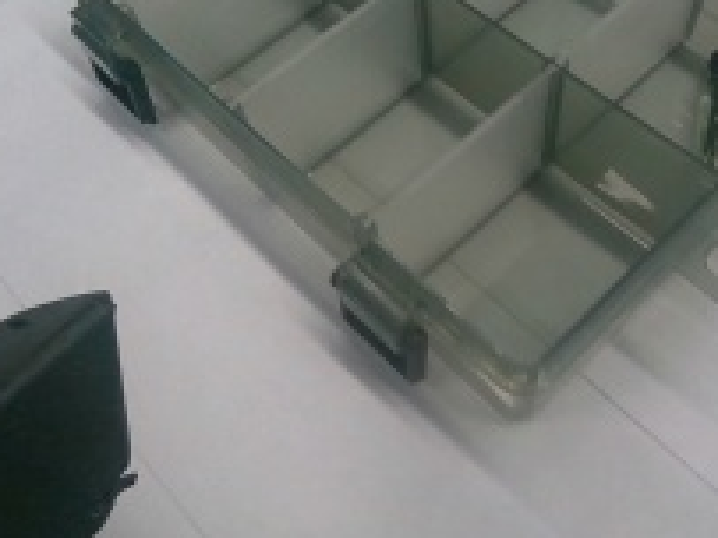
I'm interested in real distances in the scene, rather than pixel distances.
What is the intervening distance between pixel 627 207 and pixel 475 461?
77 millimetres

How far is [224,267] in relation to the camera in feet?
0.713

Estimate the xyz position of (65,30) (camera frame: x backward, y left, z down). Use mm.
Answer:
(-270, 99, -81)

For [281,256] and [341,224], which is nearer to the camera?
[341,224]

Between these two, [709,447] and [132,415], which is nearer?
[709,447]

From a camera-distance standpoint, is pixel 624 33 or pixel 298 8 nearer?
pixel 624 33

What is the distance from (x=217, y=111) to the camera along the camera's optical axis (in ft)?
0.630

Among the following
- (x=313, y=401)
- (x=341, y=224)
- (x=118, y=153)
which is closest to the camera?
(x=341, y=224)

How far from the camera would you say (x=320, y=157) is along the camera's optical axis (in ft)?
0.738

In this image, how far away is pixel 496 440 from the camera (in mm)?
183

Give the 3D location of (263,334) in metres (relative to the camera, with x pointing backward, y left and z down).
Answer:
(-0.206, 0.025, 0.017)

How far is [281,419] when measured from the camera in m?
0.194

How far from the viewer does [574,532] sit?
0.560ft

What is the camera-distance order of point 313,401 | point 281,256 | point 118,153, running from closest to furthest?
1. point 313,401
2. point 281,256
3. point 118,153

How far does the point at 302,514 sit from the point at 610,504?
7.2 centimetres

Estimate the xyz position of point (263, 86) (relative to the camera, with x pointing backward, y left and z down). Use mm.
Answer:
(-191, 23, -44)

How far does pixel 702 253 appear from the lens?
0.161 m

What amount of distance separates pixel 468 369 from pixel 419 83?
9.4 centimetres

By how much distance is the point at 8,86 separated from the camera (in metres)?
0.261

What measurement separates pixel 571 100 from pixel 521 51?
1.7 centimetres

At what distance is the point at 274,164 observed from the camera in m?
0.184

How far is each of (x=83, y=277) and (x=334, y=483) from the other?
0.309 feet

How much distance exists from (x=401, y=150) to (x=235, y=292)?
6.3 centimetres
